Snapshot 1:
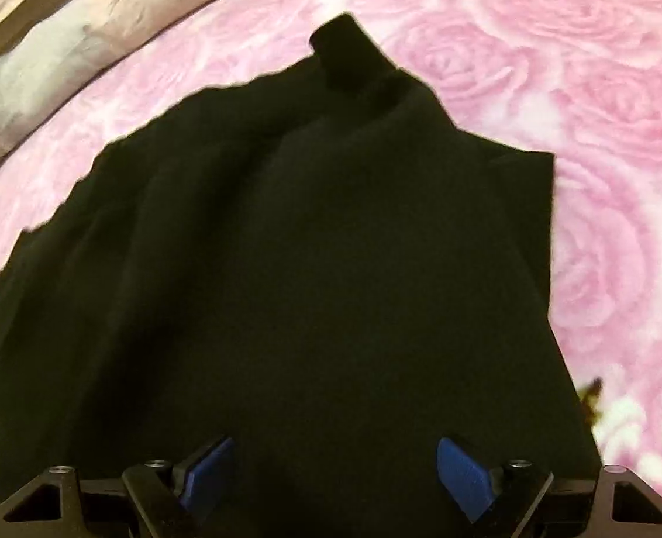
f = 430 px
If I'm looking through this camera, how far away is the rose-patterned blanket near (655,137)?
20.9 cm.
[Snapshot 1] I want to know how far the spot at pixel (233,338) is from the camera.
19.1 cm.
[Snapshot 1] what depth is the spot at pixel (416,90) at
21.6 cm.
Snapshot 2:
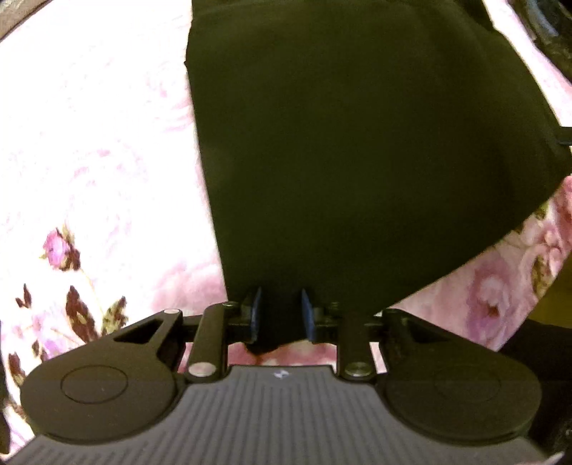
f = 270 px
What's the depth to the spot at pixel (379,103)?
18.8 cm.
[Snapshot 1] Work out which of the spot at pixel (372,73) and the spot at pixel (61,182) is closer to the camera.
The spot at pixel (372,73).
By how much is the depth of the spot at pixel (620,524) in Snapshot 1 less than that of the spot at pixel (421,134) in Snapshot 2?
13.7 cm.
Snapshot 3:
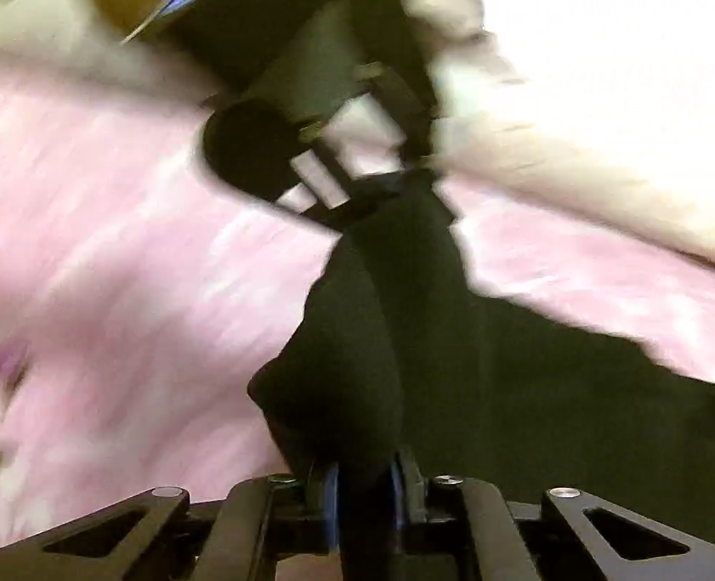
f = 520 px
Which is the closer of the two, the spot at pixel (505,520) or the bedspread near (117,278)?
The spot at pixel (505,520).
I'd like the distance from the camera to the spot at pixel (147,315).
38.0 cm.
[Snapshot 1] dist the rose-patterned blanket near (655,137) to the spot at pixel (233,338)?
27.9 cm.
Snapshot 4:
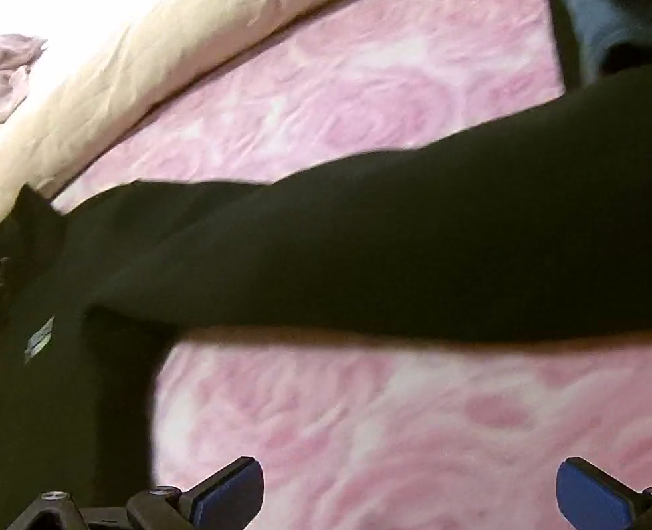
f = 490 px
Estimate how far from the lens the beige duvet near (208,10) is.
46.4 cm.
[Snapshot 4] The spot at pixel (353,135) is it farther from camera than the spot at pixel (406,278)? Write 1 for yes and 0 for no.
1
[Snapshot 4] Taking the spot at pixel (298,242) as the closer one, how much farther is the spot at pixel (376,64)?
13.3 cm.
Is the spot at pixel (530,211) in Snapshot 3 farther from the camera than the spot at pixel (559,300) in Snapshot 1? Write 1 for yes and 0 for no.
1
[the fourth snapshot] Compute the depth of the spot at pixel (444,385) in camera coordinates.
22.6 cm.
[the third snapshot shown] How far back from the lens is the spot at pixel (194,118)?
63.6 cm.
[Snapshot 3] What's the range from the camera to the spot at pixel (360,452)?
10.8 cm.
